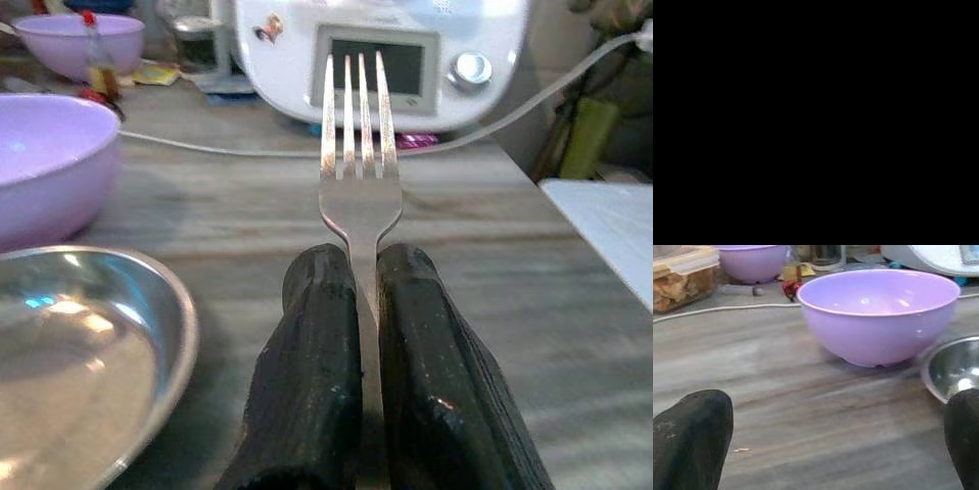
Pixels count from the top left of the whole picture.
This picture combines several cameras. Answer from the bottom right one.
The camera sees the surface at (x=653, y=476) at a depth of 6.0 centimetres.
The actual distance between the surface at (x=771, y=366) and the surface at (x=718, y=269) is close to 32.5 centimetres.
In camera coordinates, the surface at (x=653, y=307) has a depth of 52.0 centimetres.
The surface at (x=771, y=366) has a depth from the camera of 35.0 centimetres.
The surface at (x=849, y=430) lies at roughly 25.5 centimetres from the camera.
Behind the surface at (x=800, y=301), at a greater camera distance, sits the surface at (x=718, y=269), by 29.6 centimetres.
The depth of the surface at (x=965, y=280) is 54.8 centimetres.
